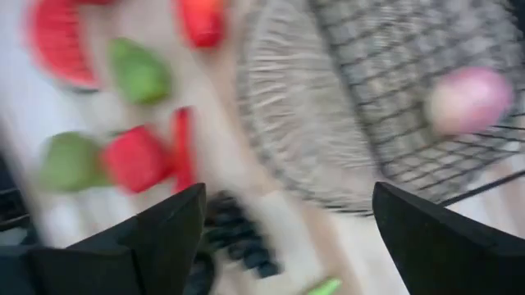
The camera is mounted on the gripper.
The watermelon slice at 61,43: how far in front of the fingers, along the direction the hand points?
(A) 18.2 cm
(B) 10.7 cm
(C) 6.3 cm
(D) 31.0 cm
D

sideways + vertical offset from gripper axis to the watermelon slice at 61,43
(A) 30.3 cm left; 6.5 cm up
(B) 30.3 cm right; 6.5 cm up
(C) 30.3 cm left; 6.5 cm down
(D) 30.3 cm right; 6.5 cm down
A

